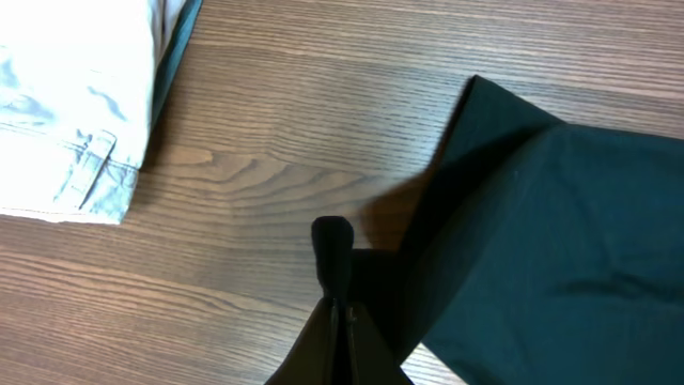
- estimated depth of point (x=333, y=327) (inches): 3.0
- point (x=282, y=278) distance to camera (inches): 12.0
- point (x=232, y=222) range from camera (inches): 12.0
